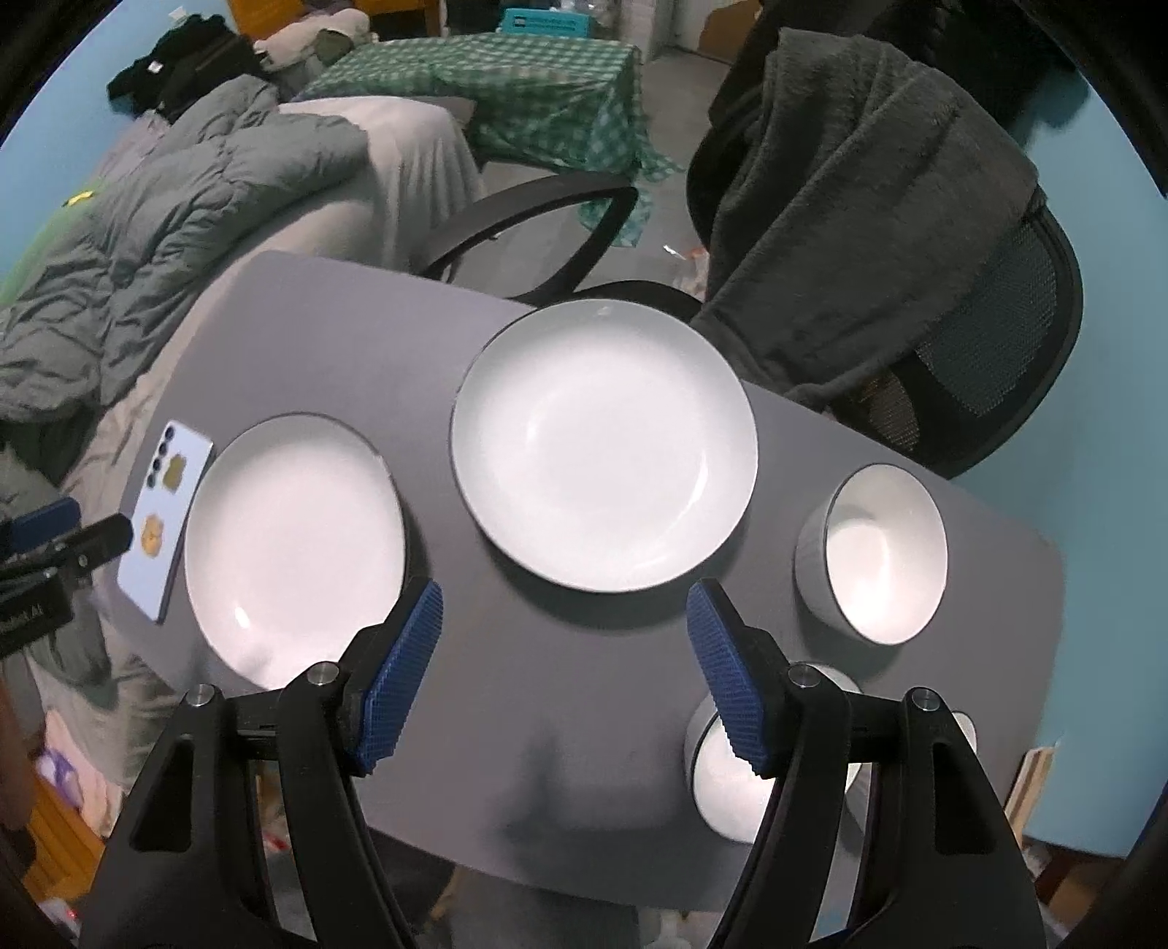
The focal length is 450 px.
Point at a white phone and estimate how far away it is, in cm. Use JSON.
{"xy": [180, 459], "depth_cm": 25.3}
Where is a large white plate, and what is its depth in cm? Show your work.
Location: (606, 439)
Edge pixels: (496, 337), (711, 552)
Size in pixels = sqrt((711 - 496)^2 + (552 - 337)^2) = 304 px
Real size ≈ 16.8 cm
Depth = focal length * real size / size in pixels = 450 * 16.8 / 304 = 24.9 cm
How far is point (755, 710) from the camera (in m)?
0.067
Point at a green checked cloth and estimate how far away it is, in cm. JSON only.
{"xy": [553, 100], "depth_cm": 96.7}
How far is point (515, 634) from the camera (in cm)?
24.4
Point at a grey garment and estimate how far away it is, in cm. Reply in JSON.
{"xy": [874, 193], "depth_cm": 27.6}
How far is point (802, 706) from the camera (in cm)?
6.4
